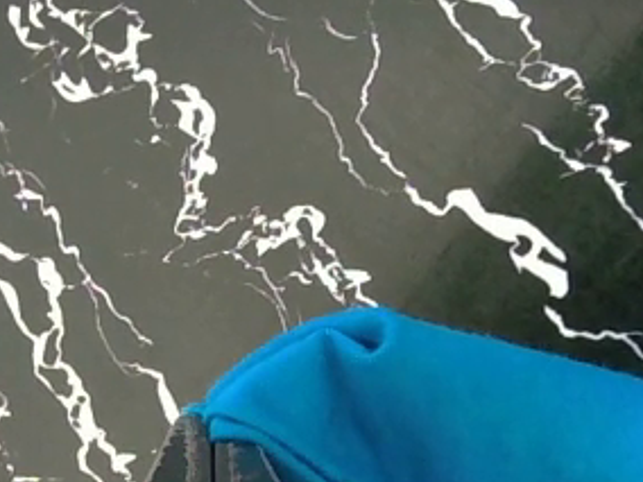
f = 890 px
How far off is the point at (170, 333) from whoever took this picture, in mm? 367 mm.
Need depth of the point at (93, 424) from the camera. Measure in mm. The camera is 383 mm from the point at (93, 424).
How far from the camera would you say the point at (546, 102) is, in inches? Close to 11.9 in.
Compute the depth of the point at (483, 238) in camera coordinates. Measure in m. The camera is 0.307 m from the point at (483, 238).
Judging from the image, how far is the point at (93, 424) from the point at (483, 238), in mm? Estimated: 191 mm.
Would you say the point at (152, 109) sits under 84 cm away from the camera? yes
